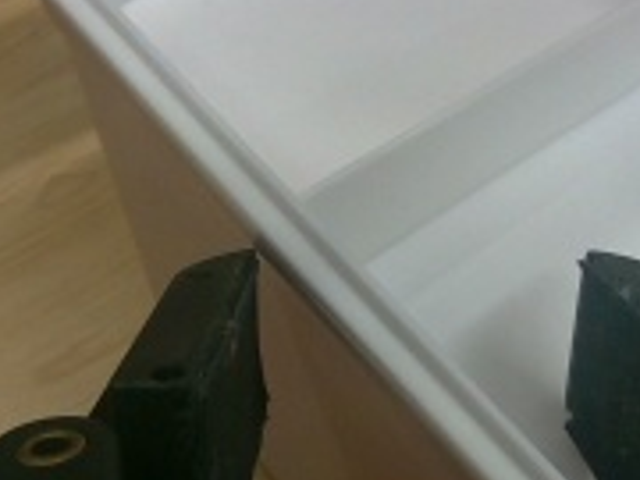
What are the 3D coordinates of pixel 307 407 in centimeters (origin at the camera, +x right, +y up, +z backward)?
(-0.2, -2.6, -11.7)

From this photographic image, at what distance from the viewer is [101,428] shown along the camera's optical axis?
68mm

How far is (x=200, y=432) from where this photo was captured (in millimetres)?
71

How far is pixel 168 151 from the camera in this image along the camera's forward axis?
0.107 metres

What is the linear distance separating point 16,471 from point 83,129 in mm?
223

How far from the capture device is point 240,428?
86mm

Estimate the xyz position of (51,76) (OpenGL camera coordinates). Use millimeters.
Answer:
(-97, 59, -286)

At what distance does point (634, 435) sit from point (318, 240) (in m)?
0.042

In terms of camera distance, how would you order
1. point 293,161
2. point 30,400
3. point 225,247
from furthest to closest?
1. point 30,400
2. point 293,161
3. point 225,247

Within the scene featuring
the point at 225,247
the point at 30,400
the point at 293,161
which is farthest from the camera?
the point at 30,400

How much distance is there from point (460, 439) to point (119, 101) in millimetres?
78

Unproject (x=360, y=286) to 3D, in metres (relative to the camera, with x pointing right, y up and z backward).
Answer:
(0.005, -0.005, -0.087)

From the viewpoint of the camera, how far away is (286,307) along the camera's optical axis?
0.318 ft

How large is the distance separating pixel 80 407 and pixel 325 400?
5.05 inches

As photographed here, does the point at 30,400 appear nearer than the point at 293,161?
No

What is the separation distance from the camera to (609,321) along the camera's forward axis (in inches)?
3.45

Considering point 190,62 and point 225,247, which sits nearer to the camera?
point 225,247

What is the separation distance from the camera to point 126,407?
0.071 metres

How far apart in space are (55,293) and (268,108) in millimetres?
95

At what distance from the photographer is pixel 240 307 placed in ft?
0.289

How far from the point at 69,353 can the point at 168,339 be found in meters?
0.154

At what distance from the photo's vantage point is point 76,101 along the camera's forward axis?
27.9 centimetres
